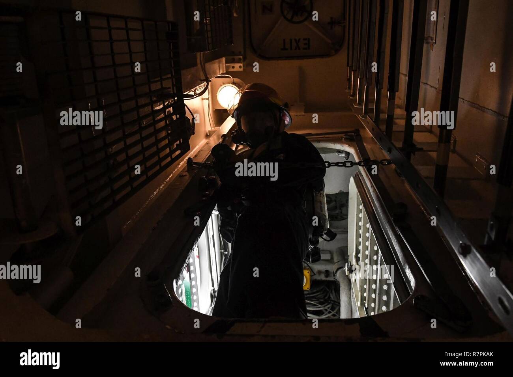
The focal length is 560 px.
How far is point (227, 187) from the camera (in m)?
2.420
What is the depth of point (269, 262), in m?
2.056
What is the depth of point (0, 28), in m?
1.502
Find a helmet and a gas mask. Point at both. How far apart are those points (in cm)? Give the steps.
Helmet: pixel (257, 99), depth ≈ 276.5 cm
Gas mask: pixel (257, 127), depth ≈ 266.0 cm
Gap across the image ≈ 15.2 cm
Depth gap = 276.5 - 266.0 = 10.5 cm
Distance = √(gap across the image² + depth gap²) = √(15.2² + 10.5²) = 18.5 cm
